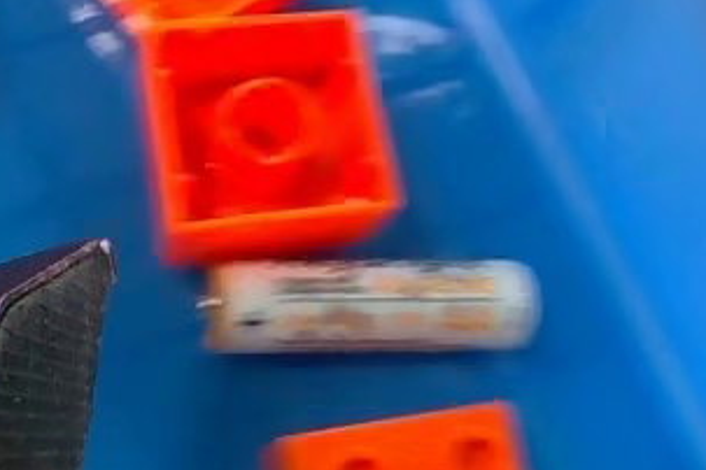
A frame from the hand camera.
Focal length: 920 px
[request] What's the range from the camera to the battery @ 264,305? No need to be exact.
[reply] 13 cm
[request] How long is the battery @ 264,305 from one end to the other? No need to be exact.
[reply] 5 cm
